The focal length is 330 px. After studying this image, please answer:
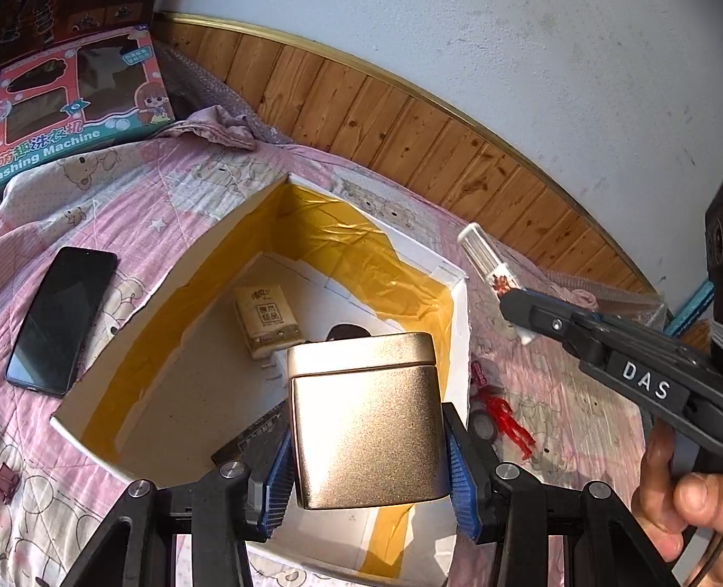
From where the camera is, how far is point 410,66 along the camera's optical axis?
0.518 meters

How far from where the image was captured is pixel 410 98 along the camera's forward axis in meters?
0.559

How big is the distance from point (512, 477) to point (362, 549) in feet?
0.744

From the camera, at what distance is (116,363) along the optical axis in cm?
15.1

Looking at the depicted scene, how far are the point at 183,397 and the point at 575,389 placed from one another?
2.187 ft

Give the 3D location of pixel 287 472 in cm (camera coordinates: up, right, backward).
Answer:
(-5.0, -2.1, -8.1)

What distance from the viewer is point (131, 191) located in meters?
0.366

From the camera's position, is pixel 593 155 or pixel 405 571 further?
pixel 593 155

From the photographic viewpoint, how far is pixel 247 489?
65mm

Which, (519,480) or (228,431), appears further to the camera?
(228,431)

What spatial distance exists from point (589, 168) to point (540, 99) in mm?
212

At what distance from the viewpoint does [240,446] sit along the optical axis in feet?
0.746

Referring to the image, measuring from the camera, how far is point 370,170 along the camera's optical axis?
673 mm

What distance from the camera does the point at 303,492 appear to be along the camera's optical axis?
81 millimetres

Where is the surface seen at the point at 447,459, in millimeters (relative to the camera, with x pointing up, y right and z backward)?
(-50, 26, -86)

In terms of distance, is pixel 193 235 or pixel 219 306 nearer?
pixel 219 306

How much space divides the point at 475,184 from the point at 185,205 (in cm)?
58.3

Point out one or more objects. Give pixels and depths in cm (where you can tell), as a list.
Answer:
- black phone (61, 320)
- pen (492, 272): 18.3 cm
- gold tin (365, 420): 8.7 cm
- tissue pack (267, 323): 30.4 cm
- red binder clip (0, 481)
- white cardboard box (175, 278): 19.7 cm
